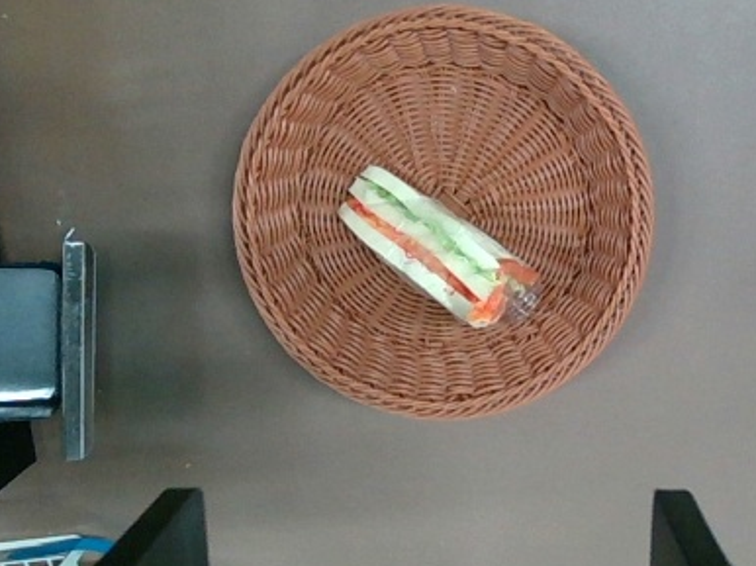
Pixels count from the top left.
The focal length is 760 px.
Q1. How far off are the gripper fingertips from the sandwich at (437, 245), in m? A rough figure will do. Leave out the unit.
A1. 0.33

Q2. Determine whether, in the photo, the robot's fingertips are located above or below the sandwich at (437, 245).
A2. below

